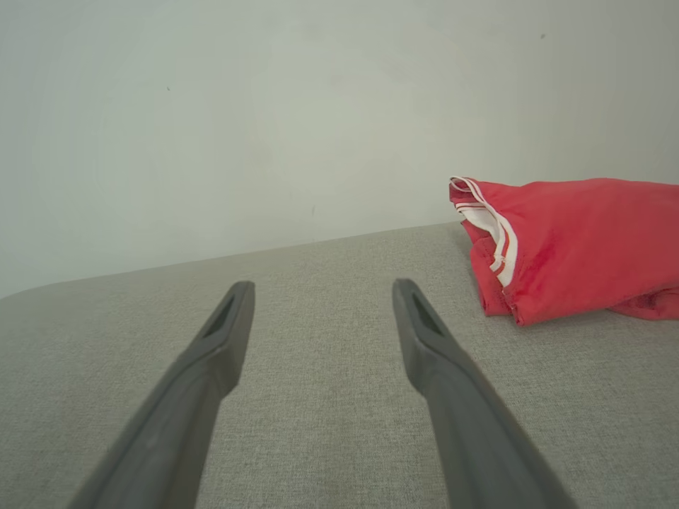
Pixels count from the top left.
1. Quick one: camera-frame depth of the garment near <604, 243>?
about 10 inches
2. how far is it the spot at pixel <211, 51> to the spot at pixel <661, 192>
about 23 inches
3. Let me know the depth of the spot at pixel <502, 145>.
about 22 inches
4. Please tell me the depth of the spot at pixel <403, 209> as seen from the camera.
about 25 inches
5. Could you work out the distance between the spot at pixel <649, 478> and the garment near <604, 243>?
about 6 inches
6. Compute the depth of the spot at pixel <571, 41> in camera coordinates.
about 20 inches
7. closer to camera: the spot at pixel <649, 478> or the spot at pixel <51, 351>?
the spot at pixel <649, 478>
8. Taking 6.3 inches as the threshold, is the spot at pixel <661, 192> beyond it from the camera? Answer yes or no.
yes
